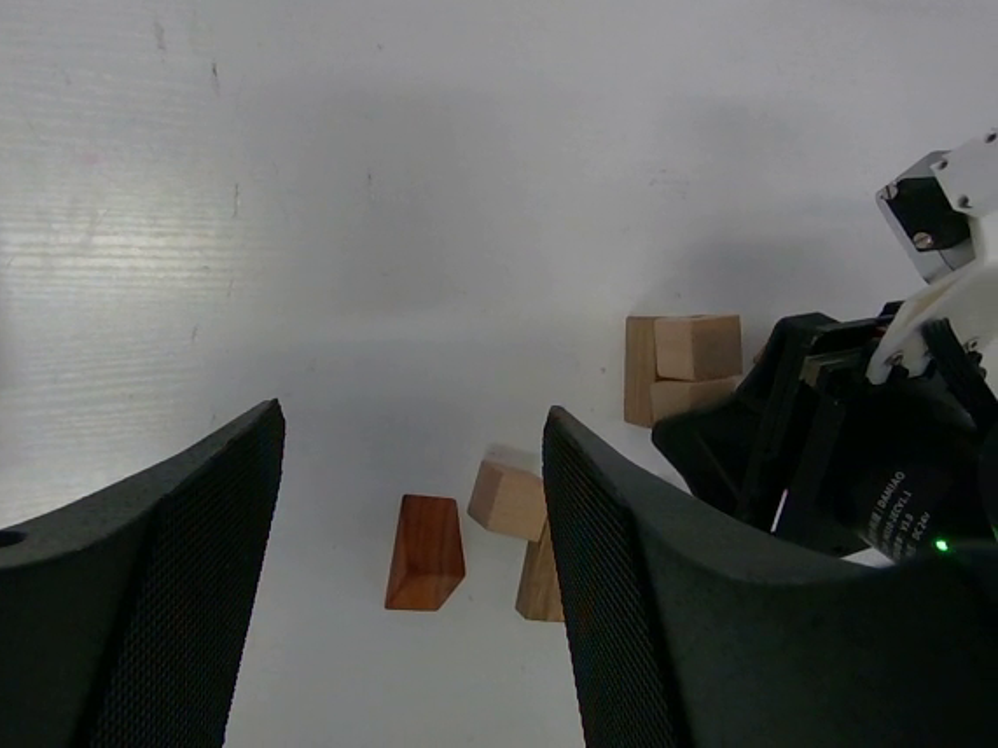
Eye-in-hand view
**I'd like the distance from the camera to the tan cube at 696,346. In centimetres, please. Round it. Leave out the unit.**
33

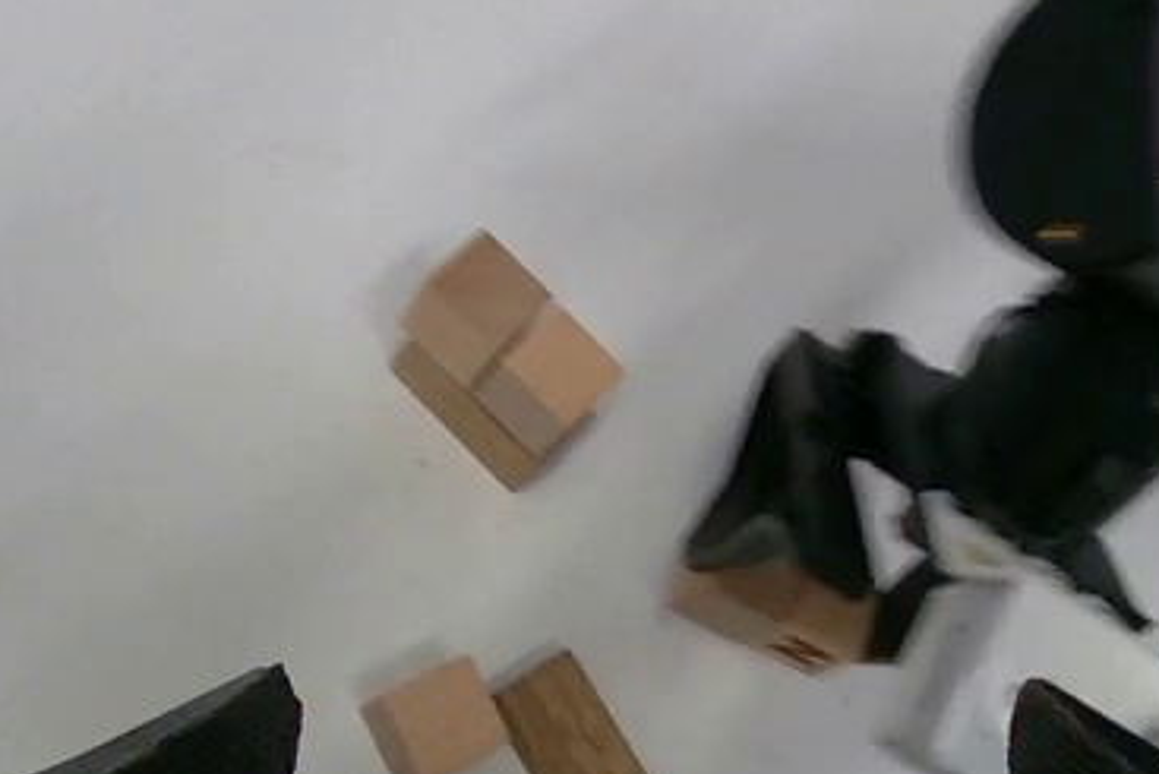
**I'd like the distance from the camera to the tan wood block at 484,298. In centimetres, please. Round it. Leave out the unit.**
37

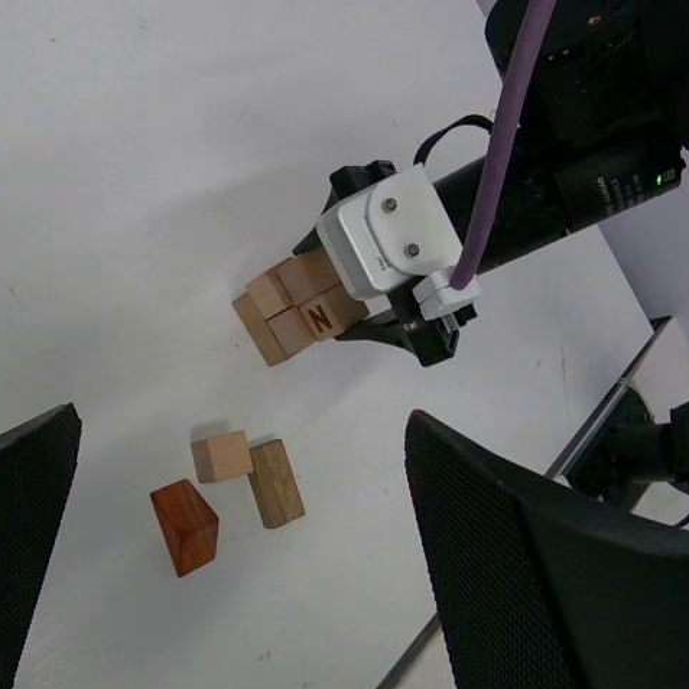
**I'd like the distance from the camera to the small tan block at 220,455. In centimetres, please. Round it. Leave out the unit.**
38

